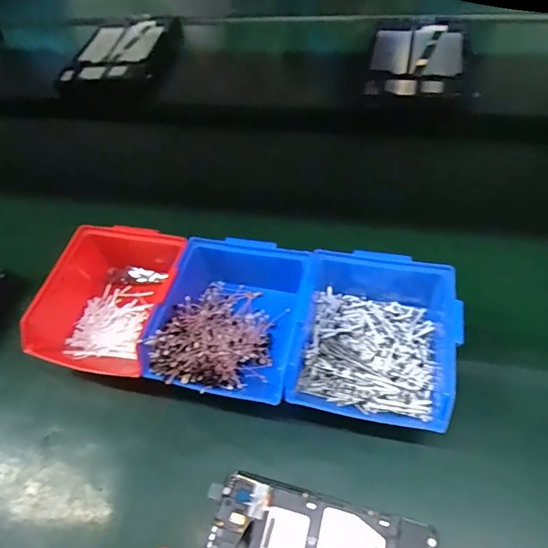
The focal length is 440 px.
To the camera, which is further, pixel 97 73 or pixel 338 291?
pixel 97 73

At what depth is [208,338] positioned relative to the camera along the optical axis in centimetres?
38.6

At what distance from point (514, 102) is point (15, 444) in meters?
1.03

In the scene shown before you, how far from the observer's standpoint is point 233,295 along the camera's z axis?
1.467 ft

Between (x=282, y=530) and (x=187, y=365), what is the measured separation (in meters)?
0.14

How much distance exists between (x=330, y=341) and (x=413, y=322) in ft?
0.26

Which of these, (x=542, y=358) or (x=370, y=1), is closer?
(x=542, y=358)

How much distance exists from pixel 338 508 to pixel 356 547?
0.03 meters

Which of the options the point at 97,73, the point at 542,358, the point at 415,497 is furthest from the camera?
the point at 97,73

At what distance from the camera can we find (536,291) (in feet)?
1.50

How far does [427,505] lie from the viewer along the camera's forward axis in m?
0.34

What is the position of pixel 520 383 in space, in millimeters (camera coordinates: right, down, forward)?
(207, 92, 372)

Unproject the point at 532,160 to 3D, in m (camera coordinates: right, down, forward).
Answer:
(0.490, -0.215, 0.839)

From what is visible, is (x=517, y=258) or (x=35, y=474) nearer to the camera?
(x=35, y=474)

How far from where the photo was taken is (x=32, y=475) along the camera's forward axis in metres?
0.38

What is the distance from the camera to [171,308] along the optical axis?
39.3 cm

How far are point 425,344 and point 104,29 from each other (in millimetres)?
832

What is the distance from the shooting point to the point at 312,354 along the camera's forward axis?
0.38 metres

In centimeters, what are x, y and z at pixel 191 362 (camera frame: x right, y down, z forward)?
(-6.9, 7.4, 37.0)

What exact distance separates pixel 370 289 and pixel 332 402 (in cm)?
12.7

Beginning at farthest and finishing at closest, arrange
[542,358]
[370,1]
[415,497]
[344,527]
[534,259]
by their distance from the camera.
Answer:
[370,1] → [534,259] → [542,358] → [415,497] → [344,527]

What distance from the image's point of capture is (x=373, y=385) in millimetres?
366

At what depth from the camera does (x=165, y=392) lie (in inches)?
16.19
